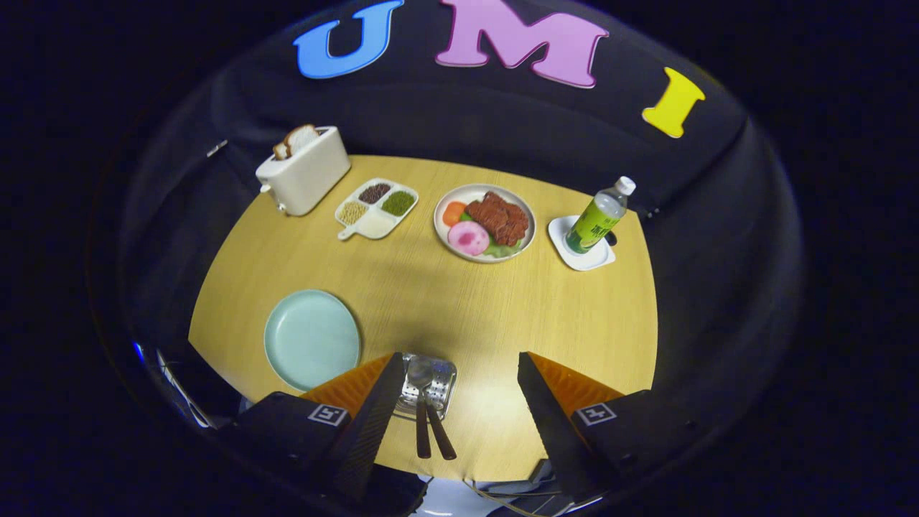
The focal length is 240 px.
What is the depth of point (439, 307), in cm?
37.5
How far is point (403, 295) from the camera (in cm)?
38.3
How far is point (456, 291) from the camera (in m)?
0.391
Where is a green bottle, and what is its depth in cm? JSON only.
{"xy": [604, 210], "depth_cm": 29.8}
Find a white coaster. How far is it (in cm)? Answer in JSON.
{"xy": [598, 257], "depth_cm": 42.0}
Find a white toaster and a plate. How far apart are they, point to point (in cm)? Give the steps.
White toaster: pixel (298, 178), depth ~ 37.6 cm
Plate: pixel (470, 192), depth ~ 50.0 cm
Offset across the image ~ 37.2 cm
Depth offset = 50.0 - 37.6 = 12.4 cm
Straight-line distance = sqrt(offset across the image**2 + depth offset**2) = sqrt(37.2**2 + 12.4**2) = 39.2 cm
